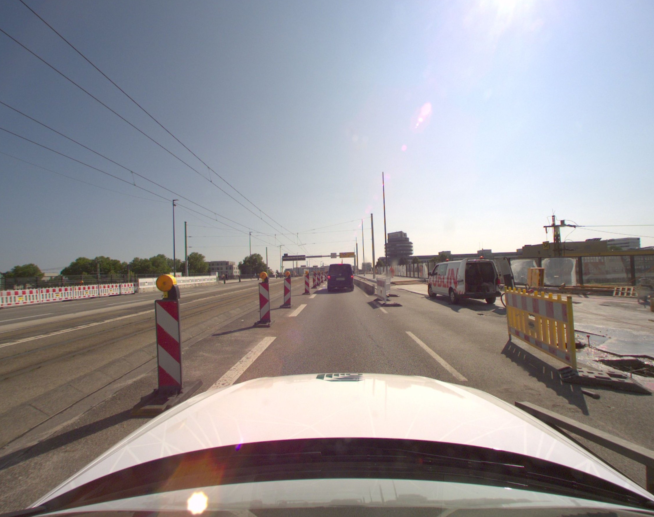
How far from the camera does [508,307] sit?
5734mm

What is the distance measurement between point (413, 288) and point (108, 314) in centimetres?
1951

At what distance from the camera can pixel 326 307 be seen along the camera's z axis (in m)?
11.6

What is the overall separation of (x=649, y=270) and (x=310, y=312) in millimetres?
16281

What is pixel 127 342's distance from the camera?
18.7 feet

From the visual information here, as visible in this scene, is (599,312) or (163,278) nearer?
(599,312)

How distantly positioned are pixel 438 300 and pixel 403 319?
229 inches

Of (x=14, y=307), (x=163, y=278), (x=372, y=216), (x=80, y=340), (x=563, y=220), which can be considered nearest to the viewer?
(x=80, y=340)

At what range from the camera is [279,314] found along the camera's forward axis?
31.6 ft

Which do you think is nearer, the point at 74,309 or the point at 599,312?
the point at 599,312

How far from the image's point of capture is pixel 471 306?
11.6 m

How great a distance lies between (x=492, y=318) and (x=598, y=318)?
3784 mm

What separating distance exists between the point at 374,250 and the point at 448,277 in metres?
29.5

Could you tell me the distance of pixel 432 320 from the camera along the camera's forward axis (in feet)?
26.9

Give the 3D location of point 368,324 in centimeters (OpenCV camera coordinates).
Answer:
(115, 177, 766)

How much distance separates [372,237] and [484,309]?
32305mm

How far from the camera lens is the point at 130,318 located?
9014 mm

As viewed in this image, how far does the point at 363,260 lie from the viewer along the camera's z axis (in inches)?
2378

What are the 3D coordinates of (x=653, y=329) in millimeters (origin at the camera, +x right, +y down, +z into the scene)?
(8428, 1802, 6980)

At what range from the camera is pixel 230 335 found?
6.78m

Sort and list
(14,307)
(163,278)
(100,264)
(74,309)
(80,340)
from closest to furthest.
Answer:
(80,340)
(74,309)
(14,307)
(163,278)
(100,264)

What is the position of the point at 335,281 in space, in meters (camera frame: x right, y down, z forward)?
(0.64, 1.53, 19.14)

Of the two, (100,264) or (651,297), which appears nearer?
(651,297)
